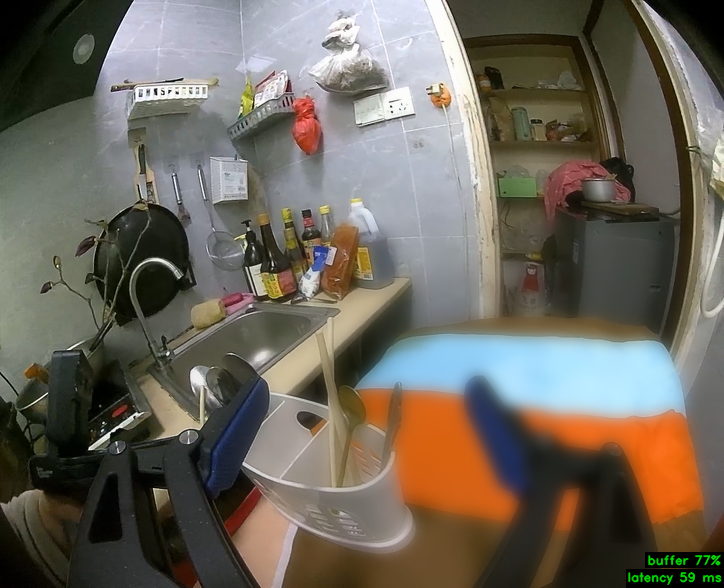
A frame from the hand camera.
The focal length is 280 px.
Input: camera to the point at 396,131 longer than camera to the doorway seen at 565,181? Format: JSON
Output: {"estimate": false}
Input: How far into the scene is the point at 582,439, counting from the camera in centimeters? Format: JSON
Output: {"estimate_cm": 21.5}
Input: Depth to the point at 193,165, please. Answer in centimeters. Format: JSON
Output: {"estimate_cm": 69.2}
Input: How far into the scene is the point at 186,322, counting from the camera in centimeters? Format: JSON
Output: {"estimate_cm": 73.9}
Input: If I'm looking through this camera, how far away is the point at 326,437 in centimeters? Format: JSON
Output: {"estimate_cm": 19.7}
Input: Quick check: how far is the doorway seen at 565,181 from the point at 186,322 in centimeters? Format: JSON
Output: {"estimate_cm": 190.4}
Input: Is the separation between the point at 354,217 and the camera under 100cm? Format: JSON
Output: {"estimate": true}
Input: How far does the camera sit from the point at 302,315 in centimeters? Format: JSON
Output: {"estimate_cm": 70.3}
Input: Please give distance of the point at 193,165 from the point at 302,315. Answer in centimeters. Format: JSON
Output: {"estimate_cm": 61.6}
